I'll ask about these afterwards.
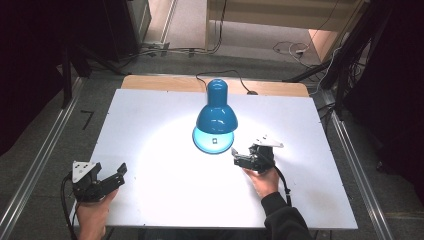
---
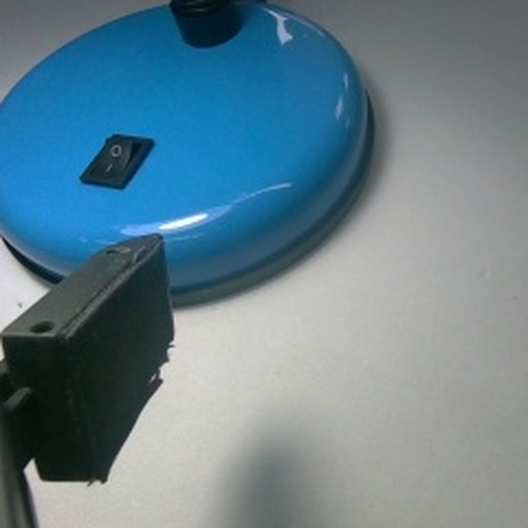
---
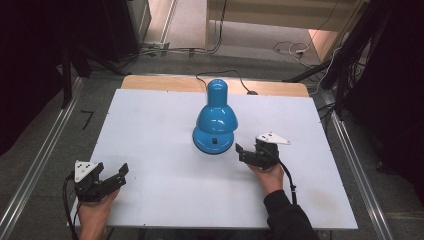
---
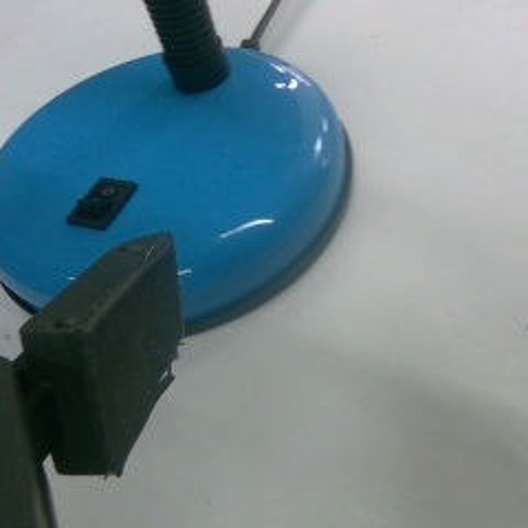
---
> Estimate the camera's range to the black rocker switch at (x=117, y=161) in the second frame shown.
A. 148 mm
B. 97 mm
A.
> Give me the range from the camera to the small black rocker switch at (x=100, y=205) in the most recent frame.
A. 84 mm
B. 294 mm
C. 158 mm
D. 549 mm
C.
